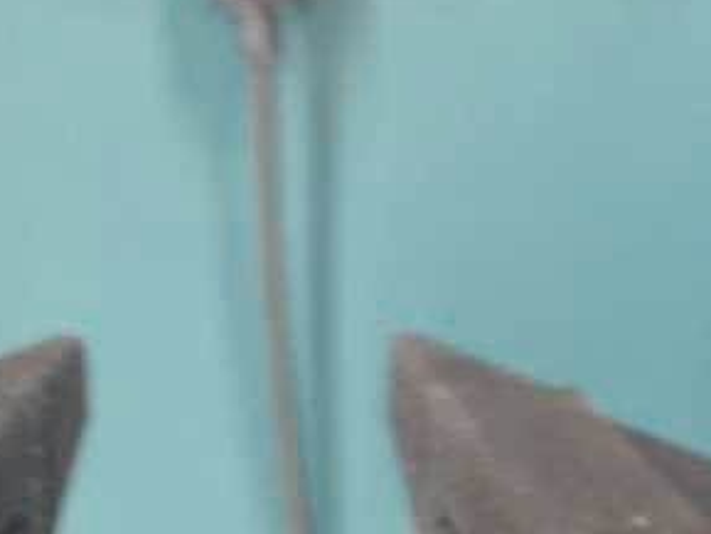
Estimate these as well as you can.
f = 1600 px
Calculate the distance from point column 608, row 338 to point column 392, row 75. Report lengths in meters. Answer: 0.054 m.
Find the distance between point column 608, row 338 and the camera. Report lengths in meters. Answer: 0.258 m.
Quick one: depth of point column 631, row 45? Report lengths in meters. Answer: 0.265 m.
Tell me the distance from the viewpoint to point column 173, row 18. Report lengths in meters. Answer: 0.256 m.
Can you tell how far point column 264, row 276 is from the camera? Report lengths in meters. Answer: 0.244 m.
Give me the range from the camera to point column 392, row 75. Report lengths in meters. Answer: 0.259 m.
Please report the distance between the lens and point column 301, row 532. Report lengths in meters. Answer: 0.246 m.
